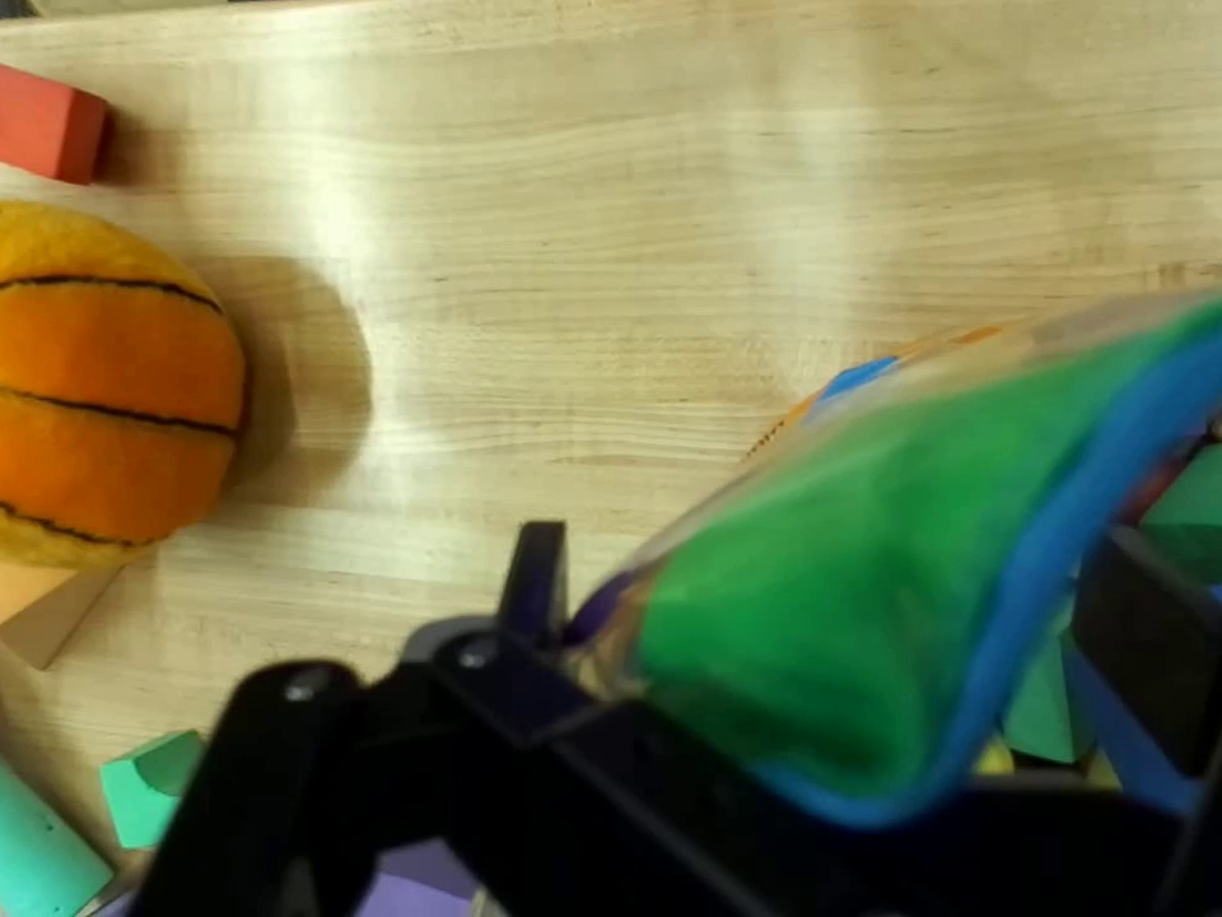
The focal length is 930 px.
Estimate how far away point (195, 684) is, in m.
0.416
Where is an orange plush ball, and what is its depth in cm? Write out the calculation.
Position in the image: (46, 367)
Endpoints: (2, 556), (78, 213)
Size in pixels = √((78 - 2)² + (556 - 213)²) = 351 px
True size ≈ 12.0 cm
Depth = focal length · true size / size in pixels = 930 · 12.0 / 351 = 31.8 cm
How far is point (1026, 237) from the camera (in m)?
0.298
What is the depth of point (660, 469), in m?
0.340
